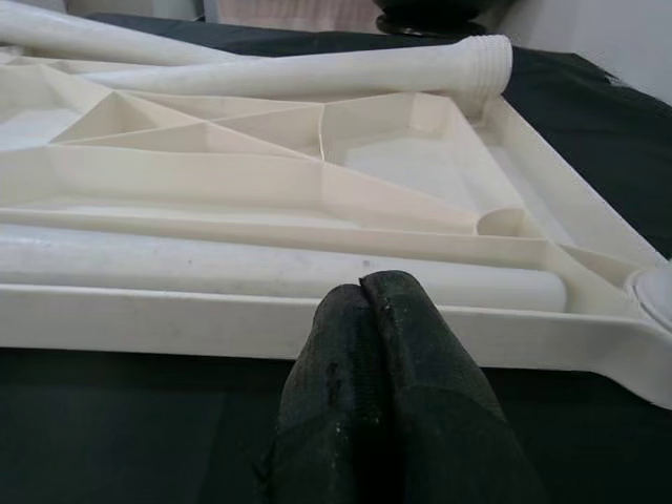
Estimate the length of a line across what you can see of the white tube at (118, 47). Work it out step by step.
Actual size: about 3.0 cm
Edges: (115, 61), (123, 28)
Size in the image = sqrt((123 - 115)^2 + (61 - 28)^2) = 34 px
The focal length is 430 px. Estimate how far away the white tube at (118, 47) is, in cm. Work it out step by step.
Depth = focal length * actual size / size in the image = 430 * 3.0 / 34 = 37.9 cm
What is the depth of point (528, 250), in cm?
19.3
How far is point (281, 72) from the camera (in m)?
0.336
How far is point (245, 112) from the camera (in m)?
0.318
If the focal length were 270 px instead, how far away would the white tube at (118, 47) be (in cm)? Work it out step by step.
Depth = focal length * actual size / size in the image = 270 * 3.0 / 34 = 23.8 cm
